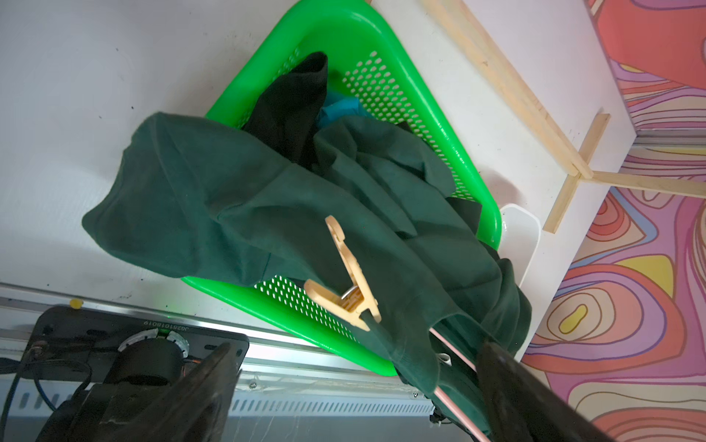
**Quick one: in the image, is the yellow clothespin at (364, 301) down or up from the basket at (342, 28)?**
down

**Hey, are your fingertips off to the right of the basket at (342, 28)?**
yes

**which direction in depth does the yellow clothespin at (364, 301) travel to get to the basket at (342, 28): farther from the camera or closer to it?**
farther

